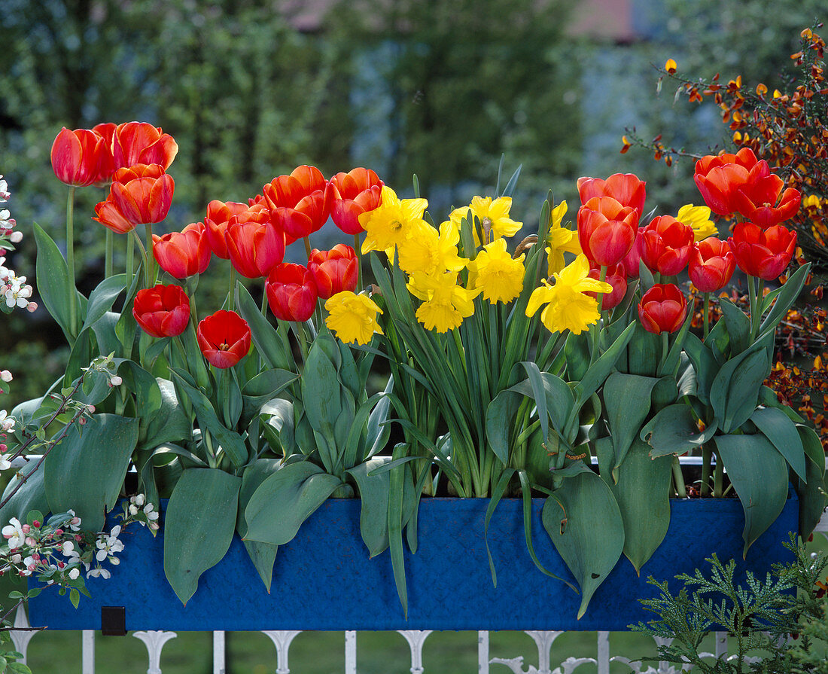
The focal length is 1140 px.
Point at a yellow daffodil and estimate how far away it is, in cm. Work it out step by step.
Position in the image: (569, 299)
Endpoints: (543, 321), (593, 278)
Size in the image = sqrt((593 - 543)^2 + (321 - 278)^2) = 66 px
Actual size: about 6.8 cm
Depth = focal length * actual size / size in the image = 1140 * 6.8 / 66 = 117.5 cm
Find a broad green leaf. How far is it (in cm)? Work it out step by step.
Position in the image: (585, 531)
Endpoints: (578, 474), (579, 618)
Size in the image = sqrt((579 - 578)^2 + (618 - 474)^2) = 144 px
Actual size: about 15.6 cm
Depth = focal length * actual size / size in the image = 1140 * 15.6 / 144 = 123.5 cm
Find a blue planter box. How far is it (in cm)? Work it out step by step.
Position in the image: (436, 577)
Endpoints: (30, 606), (789, 554)
Size in the image = sqrt((789 - 30)^2 + (606 - 554)^2) = 761 px
Actual size: about 85.9 cm
Depth = focal length * actual size / size in the image = 1140 * 85.9 / 761 = 128.7 cm
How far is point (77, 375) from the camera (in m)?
1.304
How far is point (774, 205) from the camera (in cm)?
126.1
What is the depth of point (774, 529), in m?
1.268
